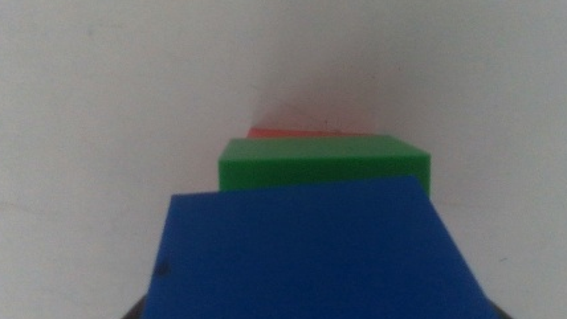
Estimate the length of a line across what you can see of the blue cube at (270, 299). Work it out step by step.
True size ≈ 5.7 cm
Edges: (147, 299), (486, 299)
Size in pixels = 486 − 147 = 339 px
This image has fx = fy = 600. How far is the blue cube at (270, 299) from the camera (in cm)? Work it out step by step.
Depth = focal length × true size / size in pixels = 600 × 5.7 / 339 = 10.1 cm
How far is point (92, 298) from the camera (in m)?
0.229
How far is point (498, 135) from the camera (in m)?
0.238
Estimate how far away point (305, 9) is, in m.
0.222
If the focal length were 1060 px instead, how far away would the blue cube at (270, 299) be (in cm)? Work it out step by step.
Depth = focal length × true size / size in pixels = 1060 × 5.7 / 339 = 17.8 cm
